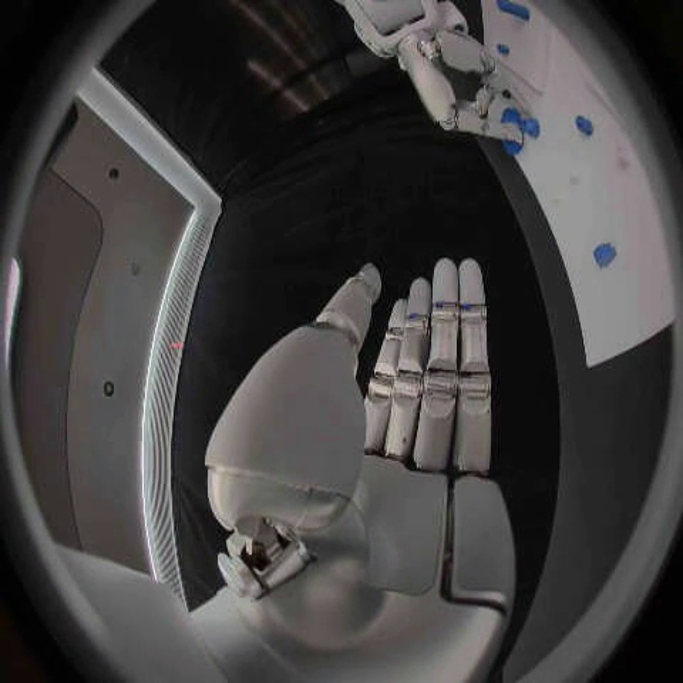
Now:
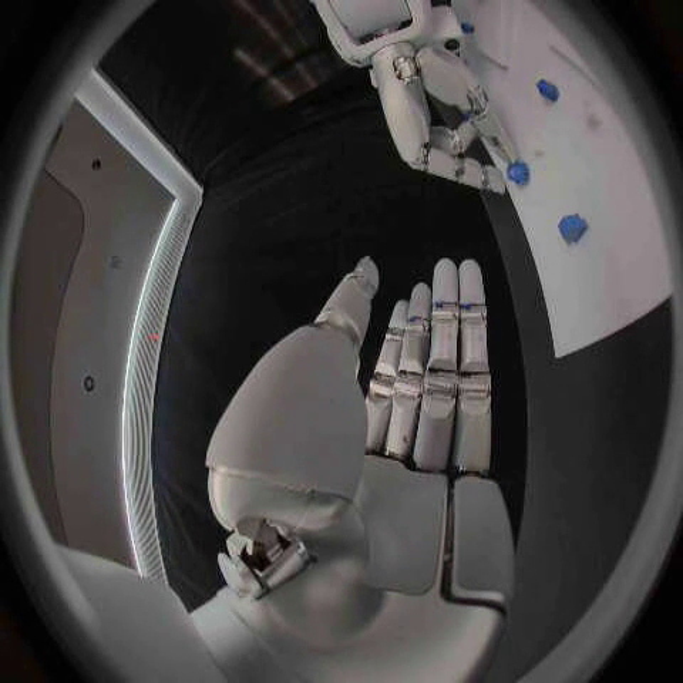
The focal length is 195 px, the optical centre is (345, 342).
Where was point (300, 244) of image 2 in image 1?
[323, 253]
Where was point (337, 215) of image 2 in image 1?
[360, 225]
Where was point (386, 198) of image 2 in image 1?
[408, 207]
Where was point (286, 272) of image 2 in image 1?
[310, 282]
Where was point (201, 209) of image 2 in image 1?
[220, 219]
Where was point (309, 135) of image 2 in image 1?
[327, 145]
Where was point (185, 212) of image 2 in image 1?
[205, 222]
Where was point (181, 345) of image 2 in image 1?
[202, 352]
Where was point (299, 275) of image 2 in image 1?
[323, 285]
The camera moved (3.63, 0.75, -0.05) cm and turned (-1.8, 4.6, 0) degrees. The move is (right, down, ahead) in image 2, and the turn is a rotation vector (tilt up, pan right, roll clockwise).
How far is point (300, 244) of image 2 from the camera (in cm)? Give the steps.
In image 1: (323, 253)
Lens distortion: too large to triangulate
Depth ≈ 83.2 cm
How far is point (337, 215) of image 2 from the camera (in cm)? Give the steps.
In image 1: (360, 225)
Lens distortion: too large to triangulate
Depth ≈ 81.8 cm
